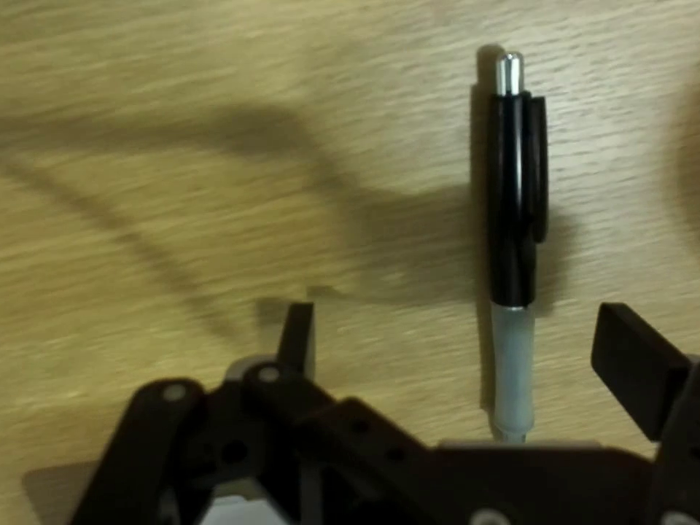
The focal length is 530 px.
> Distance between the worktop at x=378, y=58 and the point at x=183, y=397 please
9.9 cm
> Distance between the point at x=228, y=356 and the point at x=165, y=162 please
6.6 cm
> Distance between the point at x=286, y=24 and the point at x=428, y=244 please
7.5 cm
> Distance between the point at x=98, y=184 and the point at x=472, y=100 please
10.9 cm
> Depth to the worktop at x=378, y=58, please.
14.4 cm
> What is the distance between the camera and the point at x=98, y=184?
15.3 cm
